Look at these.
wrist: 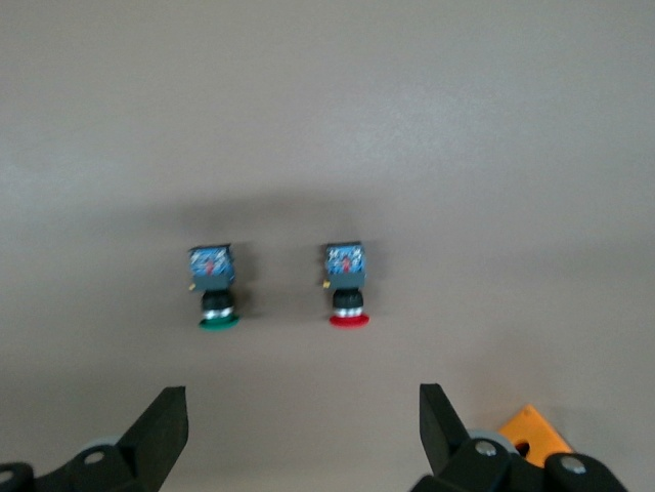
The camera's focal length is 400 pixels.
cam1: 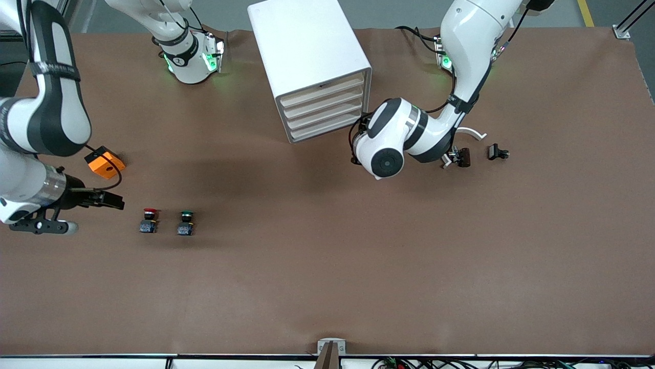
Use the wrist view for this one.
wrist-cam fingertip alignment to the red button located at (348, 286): 30 mm to the right and 1 mm up
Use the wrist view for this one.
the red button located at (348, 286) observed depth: 364 mm
